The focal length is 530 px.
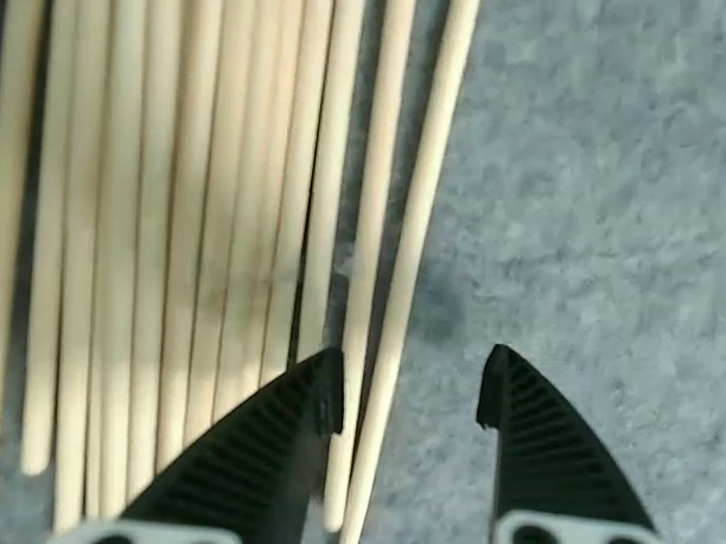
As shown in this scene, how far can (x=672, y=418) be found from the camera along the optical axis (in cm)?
15.2

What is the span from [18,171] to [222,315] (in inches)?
2.12

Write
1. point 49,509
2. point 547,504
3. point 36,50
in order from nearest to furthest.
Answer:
point 547,504 → point 36,50 → point 49,509

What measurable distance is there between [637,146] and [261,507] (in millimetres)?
118

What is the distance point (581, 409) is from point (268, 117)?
0.372ft

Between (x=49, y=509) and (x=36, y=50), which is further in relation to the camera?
(x=49, y=509)

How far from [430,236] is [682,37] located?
77 mm

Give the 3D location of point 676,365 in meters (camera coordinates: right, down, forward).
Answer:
(0.088, 0.026, 0.148)

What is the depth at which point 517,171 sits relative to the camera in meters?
0.131

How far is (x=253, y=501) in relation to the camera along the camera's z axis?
0.280 feet

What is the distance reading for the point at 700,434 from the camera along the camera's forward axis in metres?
0.154

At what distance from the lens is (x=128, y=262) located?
0.126 metres

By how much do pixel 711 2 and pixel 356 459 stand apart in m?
0.143

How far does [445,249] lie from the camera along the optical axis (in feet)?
0.440

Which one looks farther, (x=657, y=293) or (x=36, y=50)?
(x=657, y=293)

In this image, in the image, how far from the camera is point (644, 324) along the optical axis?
14.3cm

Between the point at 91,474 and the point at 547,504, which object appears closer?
the point at 547,504

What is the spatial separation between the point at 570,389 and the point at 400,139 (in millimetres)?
82

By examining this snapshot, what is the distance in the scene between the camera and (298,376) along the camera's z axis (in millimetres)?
116

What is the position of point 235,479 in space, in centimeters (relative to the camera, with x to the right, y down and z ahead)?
(-2.1, 3.4, 8.9)

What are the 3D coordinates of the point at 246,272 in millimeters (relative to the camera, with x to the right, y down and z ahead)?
(-28, 0, 130)

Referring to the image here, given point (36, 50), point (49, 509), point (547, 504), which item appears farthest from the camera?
point (49, 509)

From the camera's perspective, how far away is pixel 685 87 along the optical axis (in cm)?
12.9
